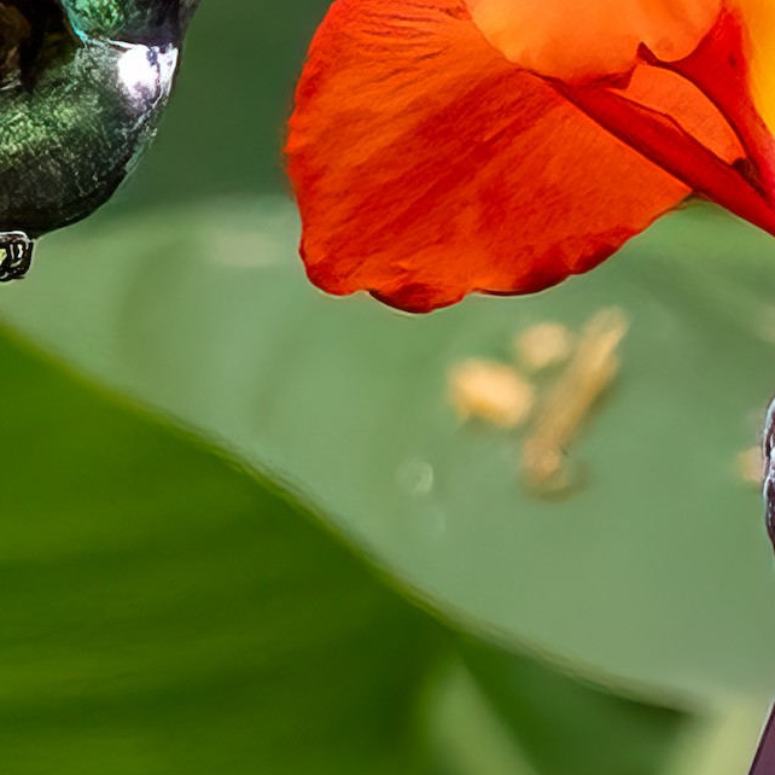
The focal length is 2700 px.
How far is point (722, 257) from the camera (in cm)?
42.4
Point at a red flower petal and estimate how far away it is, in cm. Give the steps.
Position in the image: (456, 153)
Endpoints: (296, 106), (665, 210)
Size in the image = √((665 - 296)² + (210 - 106)²) = 383 px
Real size ≈ 4.3 cm
Depth = focal length × real size / size in the image = 2700 × 4.3 / 383 = 30.3 cm
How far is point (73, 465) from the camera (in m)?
0.404
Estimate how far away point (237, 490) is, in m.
0.400
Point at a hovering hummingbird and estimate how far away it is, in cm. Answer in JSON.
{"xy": [0, 66], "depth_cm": 28.9}
